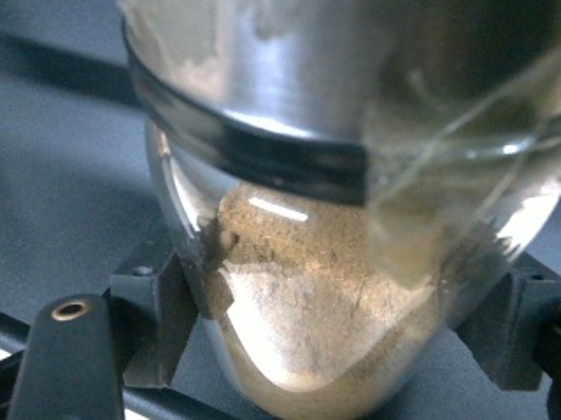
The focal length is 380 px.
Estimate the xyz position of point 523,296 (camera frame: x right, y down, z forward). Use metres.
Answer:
(0.047, 0.017, 0.074)

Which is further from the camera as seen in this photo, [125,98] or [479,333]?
[125,98]

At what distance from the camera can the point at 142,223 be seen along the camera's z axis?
0.606 feet

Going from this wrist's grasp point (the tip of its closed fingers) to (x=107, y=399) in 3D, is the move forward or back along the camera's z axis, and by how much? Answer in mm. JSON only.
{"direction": "back", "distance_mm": 62}

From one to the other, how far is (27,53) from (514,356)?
12.38 inches

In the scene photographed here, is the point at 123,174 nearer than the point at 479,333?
No

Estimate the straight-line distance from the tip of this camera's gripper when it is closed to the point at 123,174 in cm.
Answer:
13.1

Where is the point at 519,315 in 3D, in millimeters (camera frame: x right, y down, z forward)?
(47, 21, 74)

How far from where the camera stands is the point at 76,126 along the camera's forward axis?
0.220 metres

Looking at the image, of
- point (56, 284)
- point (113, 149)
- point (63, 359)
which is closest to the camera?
point (63, 359)

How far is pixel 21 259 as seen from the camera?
17.5 cm

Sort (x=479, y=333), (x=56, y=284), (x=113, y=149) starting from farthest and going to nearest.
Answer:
(x=113, y=149)
(x=56, y=284)
(x=479, y=333)

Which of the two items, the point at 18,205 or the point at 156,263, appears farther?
the point at 18,205

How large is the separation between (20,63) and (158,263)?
0.253m

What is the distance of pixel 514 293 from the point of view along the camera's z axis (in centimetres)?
7.5

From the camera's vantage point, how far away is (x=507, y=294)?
76 millimetres

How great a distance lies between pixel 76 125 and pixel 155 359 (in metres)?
0.191

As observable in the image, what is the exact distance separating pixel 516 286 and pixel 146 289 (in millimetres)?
72

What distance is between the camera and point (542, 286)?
73 mm

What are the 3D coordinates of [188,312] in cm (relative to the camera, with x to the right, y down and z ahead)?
(-2.1, 2.3, 8.7)

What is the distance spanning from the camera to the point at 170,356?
79 millimetres

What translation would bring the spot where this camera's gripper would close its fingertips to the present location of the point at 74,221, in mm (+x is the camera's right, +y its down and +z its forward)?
(-111, -1, 74)

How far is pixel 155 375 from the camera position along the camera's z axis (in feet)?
0.248

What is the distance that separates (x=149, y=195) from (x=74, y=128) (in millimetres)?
71

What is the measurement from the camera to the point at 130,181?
0.199 metres

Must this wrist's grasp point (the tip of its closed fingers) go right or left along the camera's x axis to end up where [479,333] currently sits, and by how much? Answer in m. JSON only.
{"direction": "right", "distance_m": 0.035}
